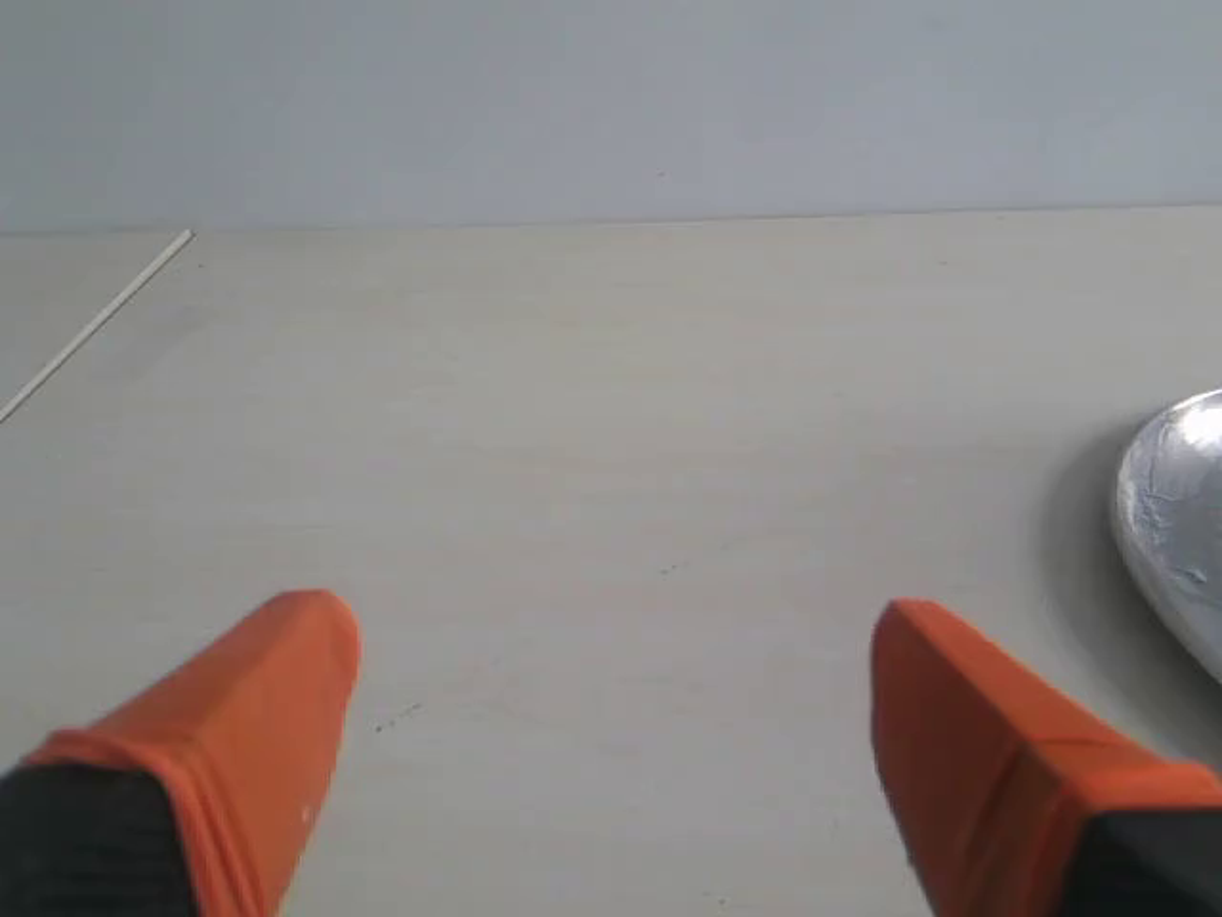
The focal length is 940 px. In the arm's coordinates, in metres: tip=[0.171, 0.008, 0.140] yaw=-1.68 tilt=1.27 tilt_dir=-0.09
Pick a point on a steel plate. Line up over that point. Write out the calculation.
Steel plate: at (1182, 518)
Spot straight below the gripper: below the image
Offset right in the image ≈ 0.207 m
Offset up in the image ≈ 0.191 m
Image right, in the arm's axes = (cos(yaw), sin(yaw)) = (cos(-1.68), sin(-1.68)) = (-0.109, -0.994)
Image up, in the arm's axes = (-sin(yaw), cos(yaw)) = (0.994, -0.109)
Move = offset right × image right + offset up × image up = 0.207 × (-0.109, -0.994) + 0.191 × (0.994, -0.109) = (0.167, -0.227) m
Goal = tip + move = (0.171, 0.008) + (0.167, -0.227) = (0.338, -0.219) m
Distance to move = √(0.167² + (-0.227)²) = 0.282 m
Lined up already (within 0.02 m)? 0.282 ≥ 0.02, so no
